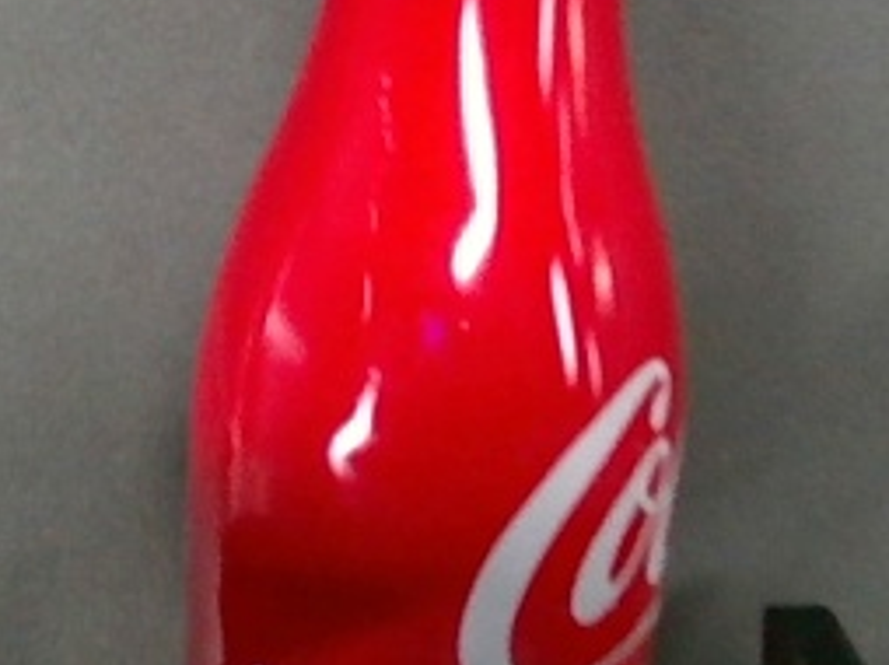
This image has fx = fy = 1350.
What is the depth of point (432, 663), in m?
0.117
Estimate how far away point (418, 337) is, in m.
0.115
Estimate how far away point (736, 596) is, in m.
0.173
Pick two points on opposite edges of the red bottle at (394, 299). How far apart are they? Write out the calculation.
Actual size ≈ 4.4 cm
Edge pixels: (214, 291), (676, 312)
Apparent size = √((676 − 214)² + (312 − 291)²) = 462 px
